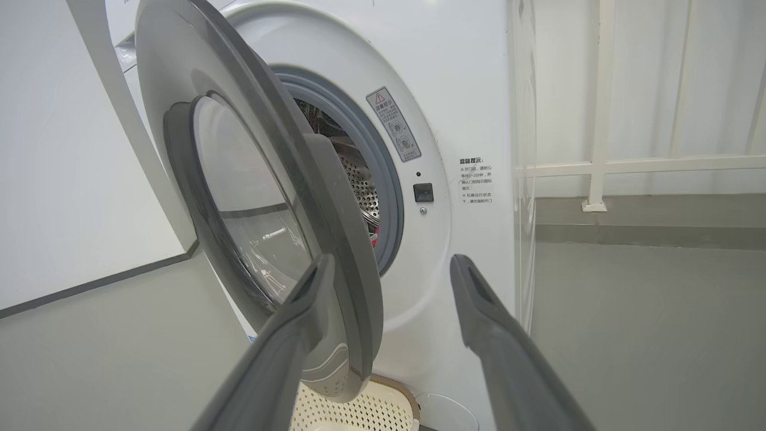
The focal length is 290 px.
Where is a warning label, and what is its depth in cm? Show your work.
Pixel: (381, 100)
Edge pixels: (376, 92), (414, 158)
Span in pixels = sqrt((414 - 376)**2 + (158 - 92)**2) = 76 px
True span ~ 8.1 cm
Distance from the camera = focal length * true span / span in pixels = 290 * 8.1 / 76 = 30.9 cm
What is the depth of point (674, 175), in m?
0.798
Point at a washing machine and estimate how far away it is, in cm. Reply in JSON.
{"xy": [328, 106], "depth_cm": 33.8}
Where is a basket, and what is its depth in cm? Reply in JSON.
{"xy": [384, 410], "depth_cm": 47.2}
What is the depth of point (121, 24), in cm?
42.3
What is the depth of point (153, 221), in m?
1.254
